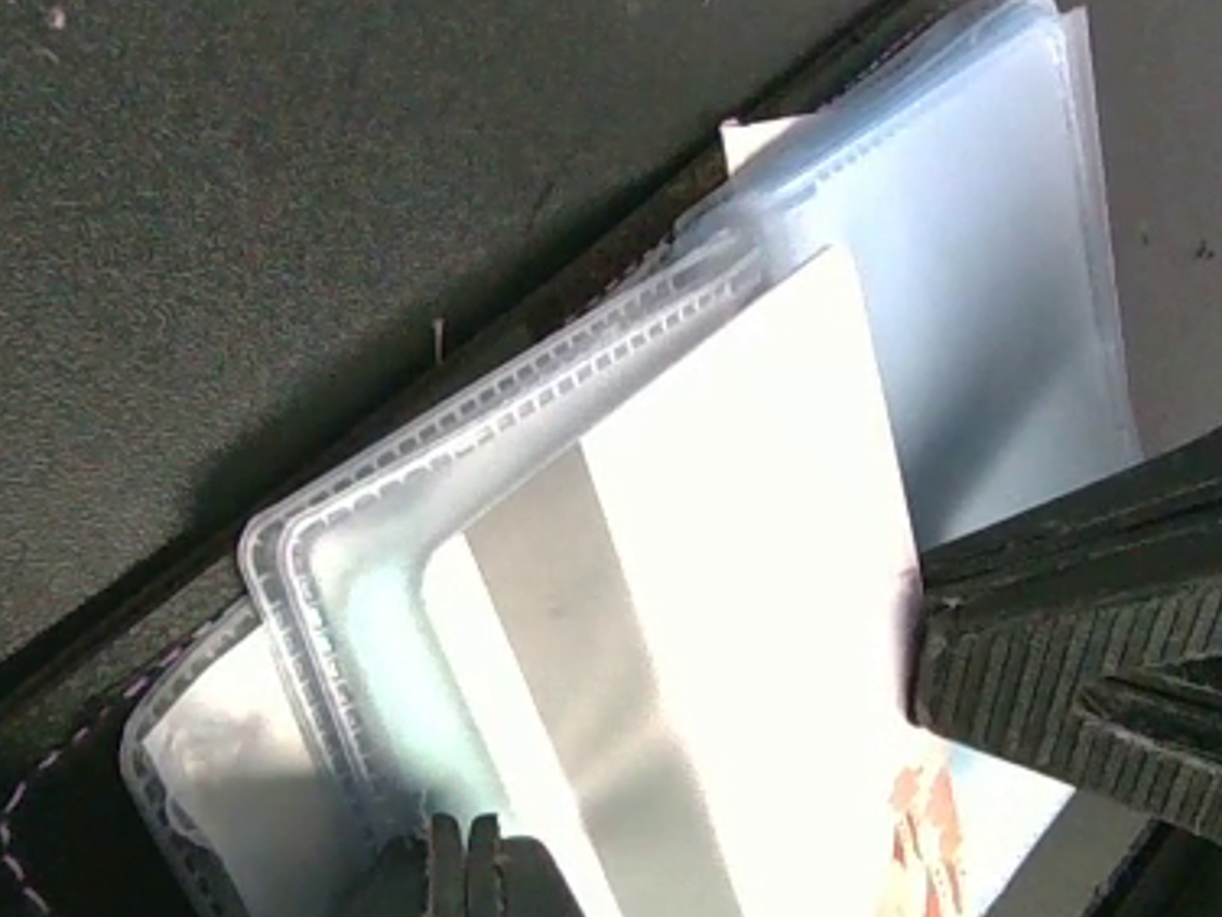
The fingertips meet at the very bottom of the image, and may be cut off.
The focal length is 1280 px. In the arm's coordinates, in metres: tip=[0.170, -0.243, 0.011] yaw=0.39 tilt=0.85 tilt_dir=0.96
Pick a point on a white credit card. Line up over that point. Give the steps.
White credit card: pixel (713, 648)
Spot straight below the gripper: (405, 880)
Gap right in the picture ~ 0.027 m
Gap up in the picture ~ 0.017 m
Picture right, in the arm's axes = (cos(yaw), sin(yaw)) = (cos(0.39), sin(0.39)) = (0.925, 0.380)
Picture up, in the arm's axes = (-sin(yaw), cos(yaw)) = (-0.380, 0.925)
Move = gap right * picture right + gap up * picture up = 0.027 * (0.925, 0.380) + 0.017 * (-0.380, 0.925) = (0.019, 0.026) m
Target = tip + move = (0.170, -0.243) + (0.019, 0.026) = (0.189, -0.217) m
Length of the move = sqrt(0.019**2 + 0.026**2) = 0.032 m
Lined up before the move (within 0.02 m)? 0.032 >= 0.02, so no
